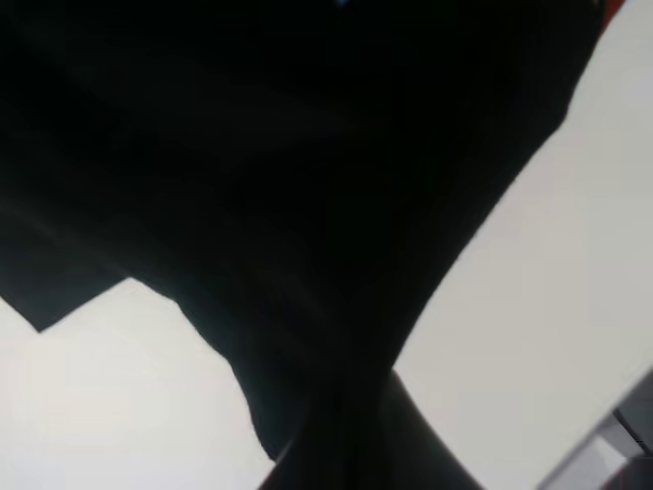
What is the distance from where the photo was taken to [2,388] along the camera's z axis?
30.5 cm

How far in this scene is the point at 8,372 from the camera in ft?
0.985
